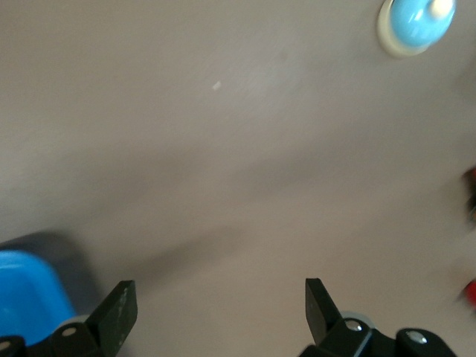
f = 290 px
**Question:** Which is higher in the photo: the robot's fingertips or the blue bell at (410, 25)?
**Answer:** the blue bell at (410, 25)

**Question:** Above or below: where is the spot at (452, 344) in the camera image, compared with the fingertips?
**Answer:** below

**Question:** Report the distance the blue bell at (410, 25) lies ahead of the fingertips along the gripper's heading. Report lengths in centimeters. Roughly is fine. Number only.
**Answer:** 12

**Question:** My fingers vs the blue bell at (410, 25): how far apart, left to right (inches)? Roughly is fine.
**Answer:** right: 7

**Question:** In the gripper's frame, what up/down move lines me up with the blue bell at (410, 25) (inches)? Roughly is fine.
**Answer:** up: 7

